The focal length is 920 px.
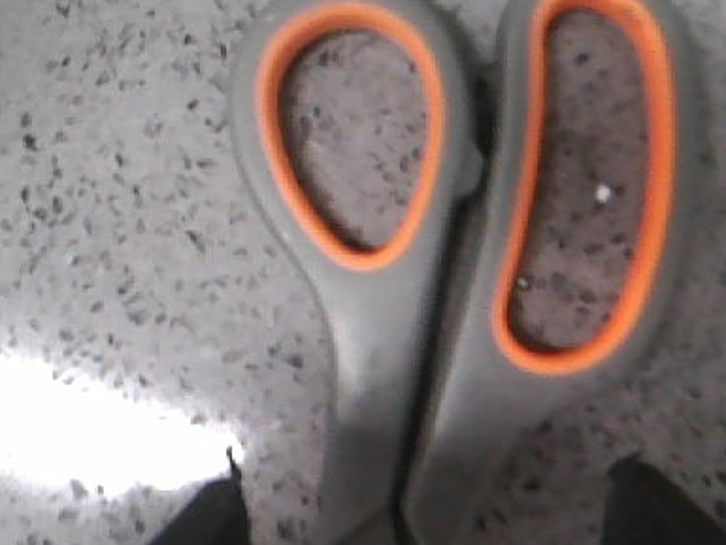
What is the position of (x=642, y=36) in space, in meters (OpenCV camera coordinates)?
(0.046, -0.039, 0.151)

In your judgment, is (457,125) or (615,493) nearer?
(615,493)

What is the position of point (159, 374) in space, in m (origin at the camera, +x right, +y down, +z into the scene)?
(-0.034, 0.017, 0.160)

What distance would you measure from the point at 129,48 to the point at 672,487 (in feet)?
0.376

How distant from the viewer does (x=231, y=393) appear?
0.521 ft

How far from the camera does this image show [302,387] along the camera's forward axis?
15.8 centimetres

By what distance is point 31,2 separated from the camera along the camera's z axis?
0.164 m

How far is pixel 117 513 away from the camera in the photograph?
0.159 m

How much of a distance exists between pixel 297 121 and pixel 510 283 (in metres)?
0.046

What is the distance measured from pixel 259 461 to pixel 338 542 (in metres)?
0.020

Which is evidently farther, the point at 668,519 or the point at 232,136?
the point at 232,136

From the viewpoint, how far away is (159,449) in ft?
0.521

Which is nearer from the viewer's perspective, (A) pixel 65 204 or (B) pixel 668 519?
(B) pixel 668 519

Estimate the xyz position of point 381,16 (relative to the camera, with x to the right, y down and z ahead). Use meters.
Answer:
(0.003, -0.042, 0.151)

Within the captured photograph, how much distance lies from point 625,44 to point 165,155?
0.267ft

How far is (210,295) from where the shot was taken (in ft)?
0.525

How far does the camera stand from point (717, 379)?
6.15 inches

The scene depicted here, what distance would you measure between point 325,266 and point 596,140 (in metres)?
0.053

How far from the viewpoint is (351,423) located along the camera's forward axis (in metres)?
0.148

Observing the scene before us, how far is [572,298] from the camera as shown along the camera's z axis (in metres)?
0.157
